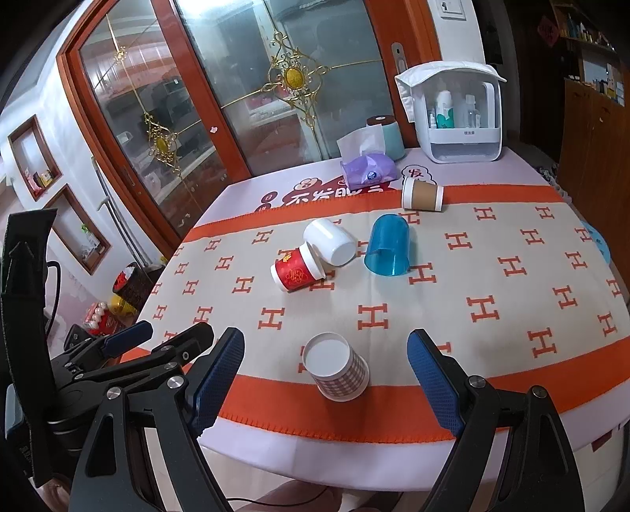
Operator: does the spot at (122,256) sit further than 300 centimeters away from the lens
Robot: No
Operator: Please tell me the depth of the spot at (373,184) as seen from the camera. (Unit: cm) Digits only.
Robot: 62.2
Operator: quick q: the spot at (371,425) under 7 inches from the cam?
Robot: No
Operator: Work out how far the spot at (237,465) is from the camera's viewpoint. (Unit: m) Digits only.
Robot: 0.248
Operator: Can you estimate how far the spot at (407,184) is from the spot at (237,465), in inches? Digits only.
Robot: 23.5
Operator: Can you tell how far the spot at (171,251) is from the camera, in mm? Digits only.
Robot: 1366
